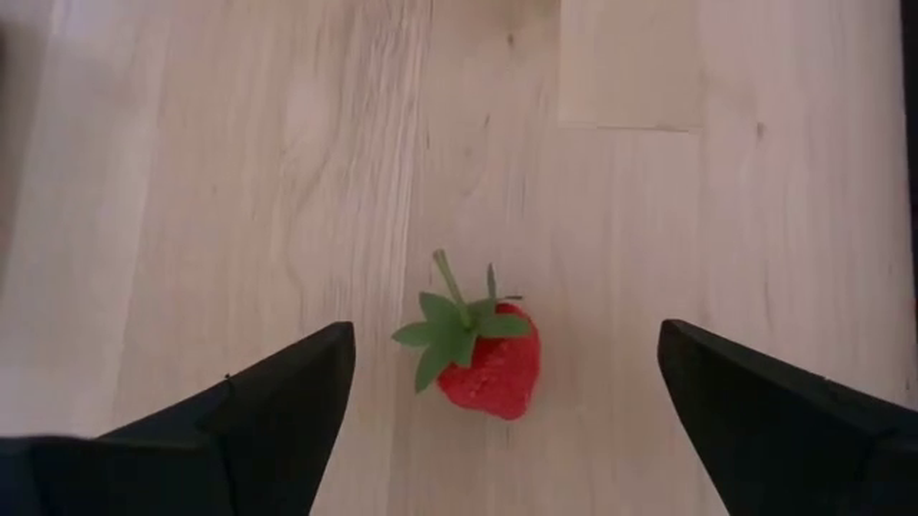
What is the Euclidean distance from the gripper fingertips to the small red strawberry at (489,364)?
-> 0.5 in.
